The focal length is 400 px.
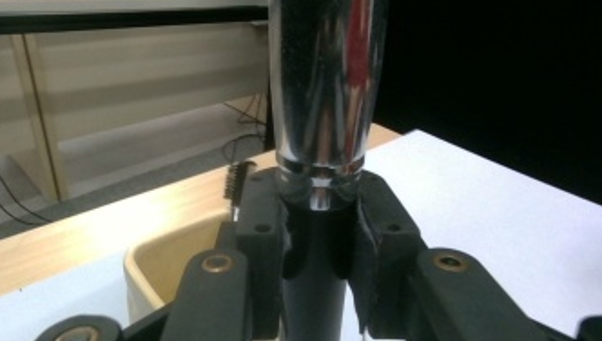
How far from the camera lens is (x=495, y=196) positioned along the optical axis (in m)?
0.522

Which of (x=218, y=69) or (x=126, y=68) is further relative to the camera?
(x=218, y=69)

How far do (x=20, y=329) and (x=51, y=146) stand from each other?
122.8cm

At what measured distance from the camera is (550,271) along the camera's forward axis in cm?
40.8

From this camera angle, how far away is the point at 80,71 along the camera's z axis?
4.137 ft

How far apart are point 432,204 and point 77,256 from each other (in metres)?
0.395

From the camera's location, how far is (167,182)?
1.644 m

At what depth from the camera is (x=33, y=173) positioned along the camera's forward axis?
130.0 centimetres

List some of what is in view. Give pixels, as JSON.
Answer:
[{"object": "silver ferrule", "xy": [321, 68]}]

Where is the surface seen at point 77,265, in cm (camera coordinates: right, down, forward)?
(-20.7, 8.8, 34.8)

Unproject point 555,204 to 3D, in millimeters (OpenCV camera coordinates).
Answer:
(327, 44, 527)

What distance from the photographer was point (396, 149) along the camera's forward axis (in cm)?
61.0

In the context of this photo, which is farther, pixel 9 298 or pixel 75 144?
pixel 75 144

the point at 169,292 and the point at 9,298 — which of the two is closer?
the point at 169,292

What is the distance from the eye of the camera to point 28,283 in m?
0.323

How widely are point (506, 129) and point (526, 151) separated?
7.2 centimetres

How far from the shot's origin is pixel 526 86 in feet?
3.200

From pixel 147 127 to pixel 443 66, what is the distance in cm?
118.5
